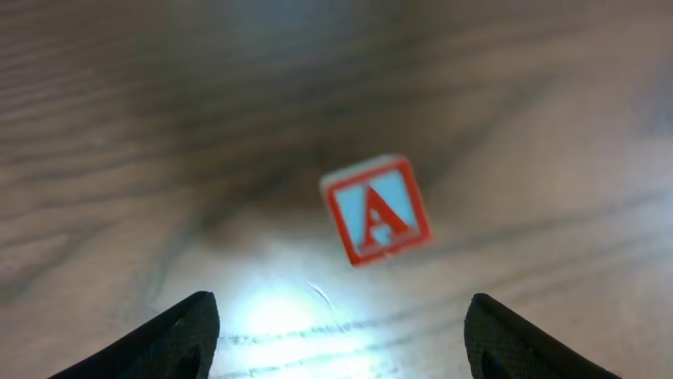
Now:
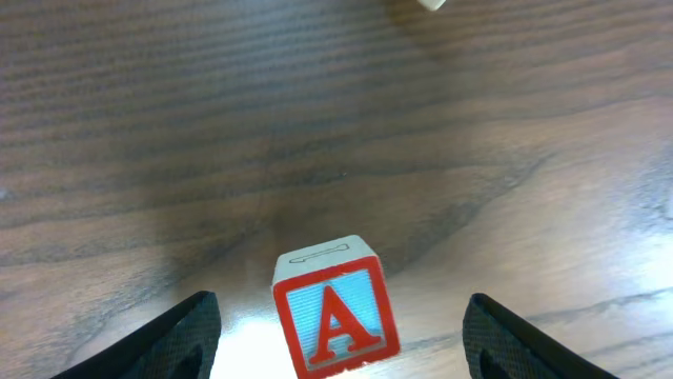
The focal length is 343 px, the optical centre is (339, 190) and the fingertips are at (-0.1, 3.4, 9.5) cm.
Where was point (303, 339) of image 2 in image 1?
[351, 229]
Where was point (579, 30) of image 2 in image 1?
out of view
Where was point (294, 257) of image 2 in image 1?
[336, 172]
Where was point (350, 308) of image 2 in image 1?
[388, 204]
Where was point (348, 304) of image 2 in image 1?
[386, 200]
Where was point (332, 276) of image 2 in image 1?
[372, 178]
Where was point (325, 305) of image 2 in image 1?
[368, 202]
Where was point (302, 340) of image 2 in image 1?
[350, 230]
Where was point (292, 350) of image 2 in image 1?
[344, 237]
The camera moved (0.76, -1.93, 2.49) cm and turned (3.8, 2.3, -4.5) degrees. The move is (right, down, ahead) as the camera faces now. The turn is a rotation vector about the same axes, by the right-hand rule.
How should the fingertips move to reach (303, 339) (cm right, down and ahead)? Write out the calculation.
Match in image 1: (351, 229)
Lens distortion: small
Corrected for the turn = (351, 229) rotated by (-3.8, -2.3, 4.5) degrees = (333, 253)
Parallax in y = 253 - 339 = -86 px
Pixels from centre = 253 - 190 = 63 px
Depth = (focal length * move down - pixels from centre * move ahead) / parallax = (343 * (-1.93) - 63 * 2.49) / (-86) = (-661.99 - 156.87) / (-86) = -818.86 / (-86) = 9.5 cm
Right of the camera = (x - centre x) * depth / focal length = (303 - 339) * 9.5 / 343 = -1.0 cm
Down from the camera = (y - centre y) * depth / focal length = (339 - 190) * 9.5 / 343 = 4.1 cm
Offset = (right, down, depth) - fingertips = (-1.0, 4.1, 9.5) - (-0.1, 3.4, 9.5) = (-0.9, 0.7, 0.0) cm
If I closed now, would that point be between the fingertips? yes
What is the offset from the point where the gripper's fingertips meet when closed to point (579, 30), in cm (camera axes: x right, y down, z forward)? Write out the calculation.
Match in image 1: out of view, so can't triangulate
Estimated depth: about 12.9 cm
Right of the camera: about 9.2 cm
Down from the camera: about -6.1 cm
Offset = (right, down, depth) - fingertips = (9.2, -6.1, 12.9) - (-0.1, 3.4, 9.5) = (9.3, -9.5, 3.4) cm
If I closed now, would that point be between the fingertips? no
